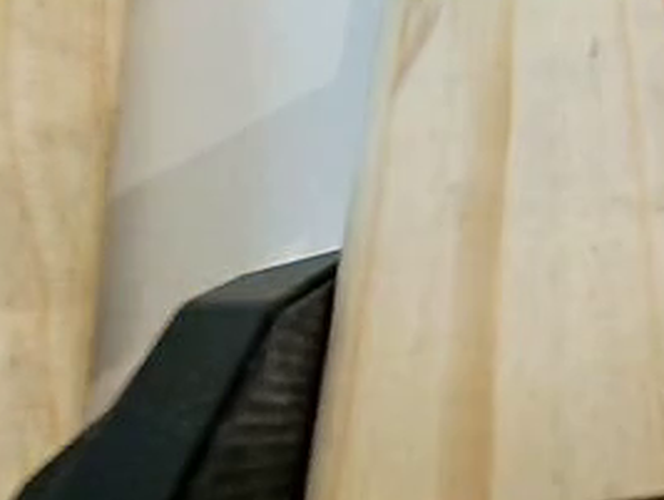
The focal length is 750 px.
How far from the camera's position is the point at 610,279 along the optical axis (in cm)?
7.3

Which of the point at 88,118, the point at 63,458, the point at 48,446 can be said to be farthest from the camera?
the point at 88,118

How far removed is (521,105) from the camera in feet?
0.284

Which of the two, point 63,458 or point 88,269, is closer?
point 63,458

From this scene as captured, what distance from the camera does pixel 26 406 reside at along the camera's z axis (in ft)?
0.317

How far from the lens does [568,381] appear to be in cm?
6.9

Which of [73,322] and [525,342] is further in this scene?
[73,322]

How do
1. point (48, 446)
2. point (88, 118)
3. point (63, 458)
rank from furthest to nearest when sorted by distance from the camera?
point (88, 118)
point (48, 446)
point (63, 458)

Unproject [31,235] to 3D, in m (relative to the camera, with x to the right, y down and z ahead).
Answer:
(-0.037, -0.002, 0.109)

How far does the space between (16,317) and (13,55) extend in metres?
0.046

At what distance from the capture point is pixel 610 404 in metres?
0.067

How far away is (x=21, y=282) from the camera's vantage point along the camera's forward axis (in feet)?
0.345

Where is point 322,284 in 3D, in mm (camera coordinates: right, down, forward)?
(-1, 4, 82)

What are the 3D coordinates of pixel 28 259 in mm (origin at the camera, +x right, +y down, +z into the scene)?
(-37, 1, 107)

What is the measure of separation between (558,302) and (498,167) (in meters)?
0.018

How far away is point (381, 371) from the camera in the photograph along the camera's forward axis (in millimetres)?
74

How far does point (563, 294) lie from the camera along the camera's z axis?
0.074 m

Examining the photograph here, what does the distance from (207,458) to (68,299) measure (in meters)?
0.048

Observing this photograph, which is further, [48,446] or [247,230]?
[247,230]

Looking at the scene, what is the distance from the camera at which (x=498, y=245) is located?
0.078 m

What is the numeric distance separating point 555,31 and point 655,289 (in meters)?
0.037

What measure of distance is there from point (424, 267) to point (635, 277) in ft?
0.072

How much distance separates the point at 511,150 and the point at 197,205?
66 mm
